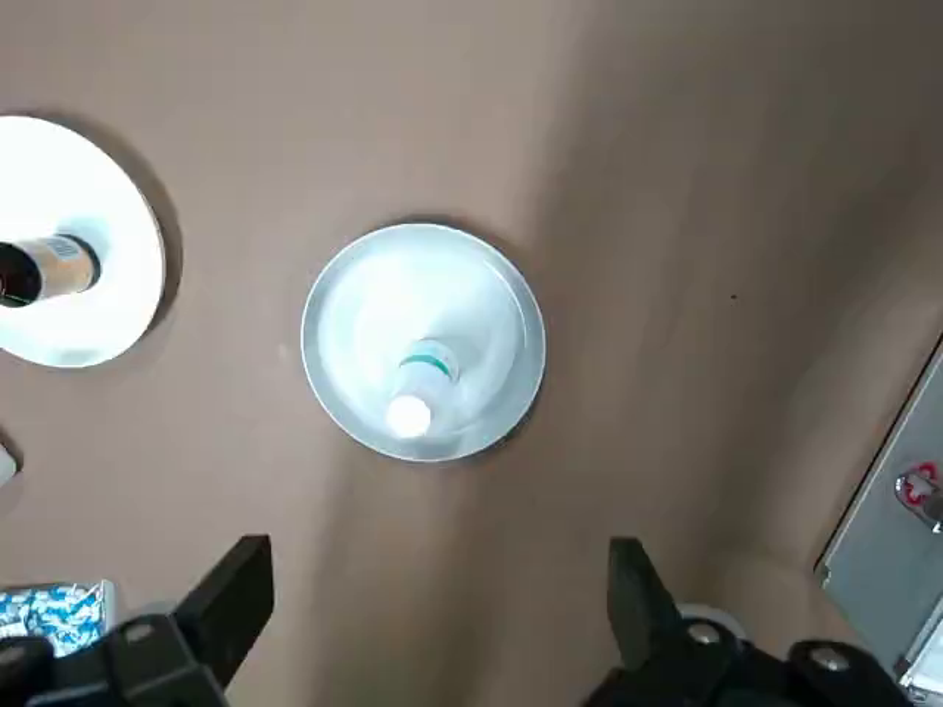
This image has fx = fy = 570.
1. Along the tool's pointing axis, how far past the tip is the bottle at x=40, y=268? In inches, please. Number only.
9.3
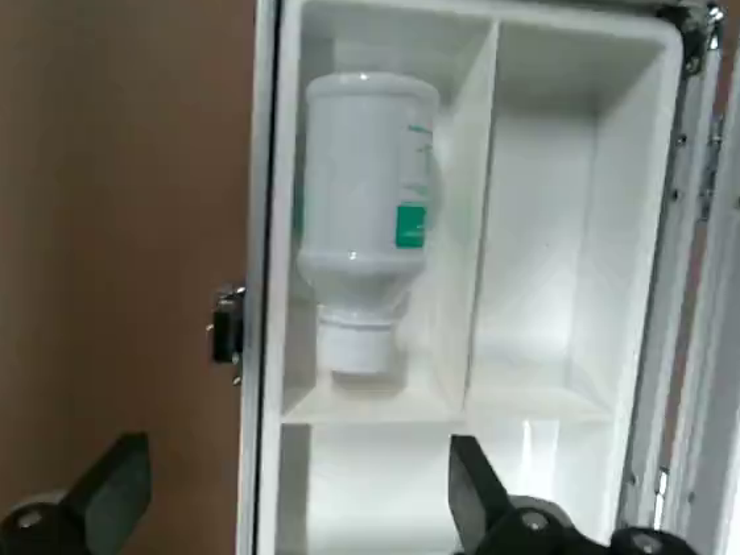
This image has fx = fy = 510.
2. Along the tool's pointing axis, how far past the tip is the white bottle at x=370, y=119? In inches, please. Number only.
0.7
